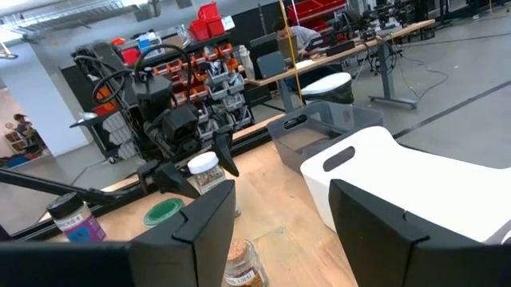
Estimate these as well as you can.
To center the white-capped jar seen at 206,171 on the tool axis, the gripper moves 8.4 centimetres left and 10.9 centimetres down.
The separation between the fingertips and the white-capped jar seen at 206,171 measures 27.5 centimetres.
